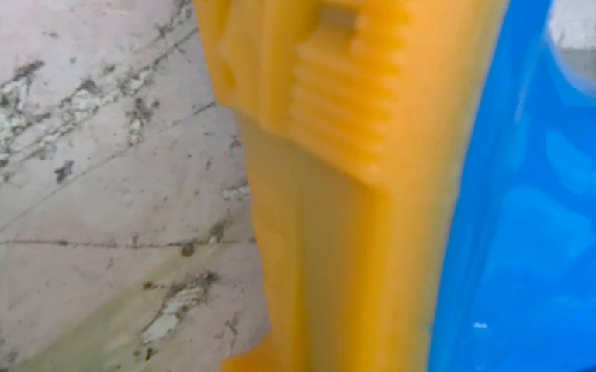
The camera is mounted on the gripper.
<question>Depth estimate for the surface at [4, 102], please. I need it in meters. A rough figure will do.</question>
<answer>Its depth is about 0.12 m.</answer>
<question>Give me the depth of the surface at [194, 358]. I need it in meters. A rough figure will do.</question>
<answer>Looks like 0.13 m.</answer>
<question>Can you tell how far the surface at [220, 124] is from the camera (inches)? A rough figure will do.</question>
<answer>Roughly 5 in from the viewpoint.</answer>
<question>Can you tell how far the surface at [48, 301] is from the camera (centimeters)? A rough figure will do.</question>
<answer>The camera is 13 cm from the surface at [48, 301].</answer>
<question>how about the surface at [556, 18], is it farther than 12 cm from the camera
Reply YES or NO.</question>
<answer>YES</answer>
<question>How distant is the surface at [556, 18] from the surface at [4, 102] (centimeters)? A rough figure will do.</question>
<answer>Roughly 17 cm in a straight line.</answer>
